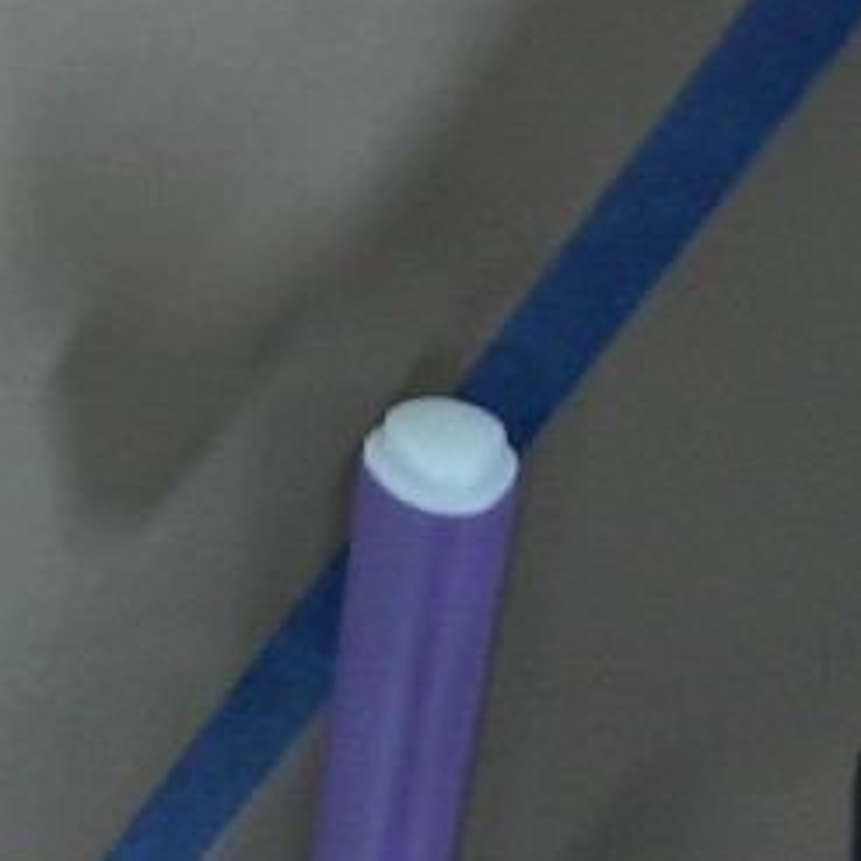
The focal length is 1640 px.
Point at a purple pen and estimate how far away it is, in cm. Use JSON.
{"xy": [428, 540], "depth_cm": 16.2}
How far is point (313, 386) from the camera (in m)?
0.174
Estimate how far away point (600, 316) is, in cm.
16.6
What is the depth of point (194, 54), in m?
0.158
